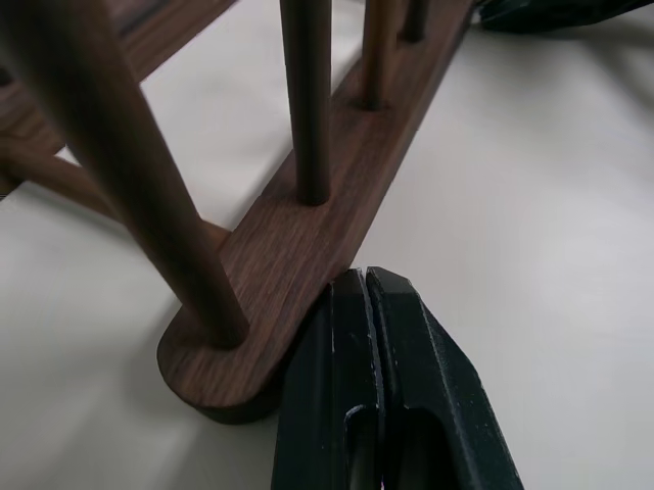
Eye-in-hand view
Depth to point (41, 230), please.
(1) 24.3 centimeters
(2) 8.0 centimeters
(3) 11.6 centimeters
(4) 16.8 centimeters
3

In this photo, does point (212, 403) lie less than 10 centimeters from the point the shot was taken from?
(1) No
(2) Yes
2

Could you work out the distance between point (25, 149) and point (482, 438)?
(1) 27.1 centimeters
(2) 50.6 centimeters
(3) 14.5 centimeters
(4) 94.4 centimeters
3

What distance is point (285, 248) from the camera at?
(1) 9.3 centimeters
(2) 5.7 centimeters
1

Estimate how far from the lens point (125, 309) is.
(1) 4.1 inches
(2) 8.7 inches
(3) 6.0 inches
1

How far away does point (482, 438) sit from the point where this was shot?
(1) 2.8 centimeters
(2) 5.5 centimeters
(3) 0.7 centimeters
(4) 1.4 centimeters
2

